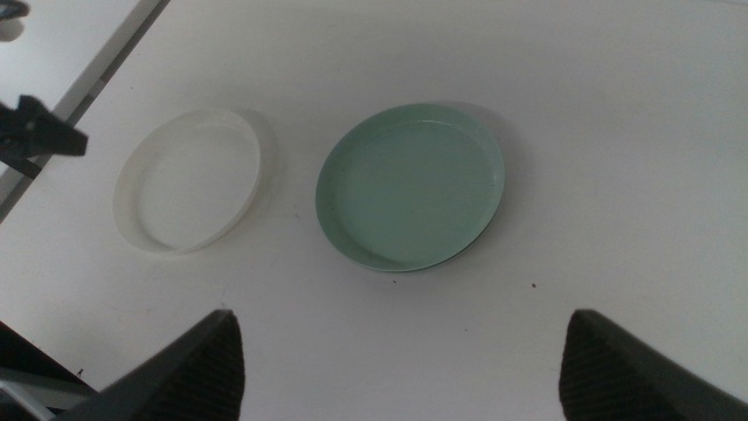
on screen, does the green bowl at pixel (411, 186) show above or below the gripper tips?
above
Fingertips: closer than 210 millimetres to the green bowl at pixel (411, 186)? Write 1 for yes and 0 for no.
0
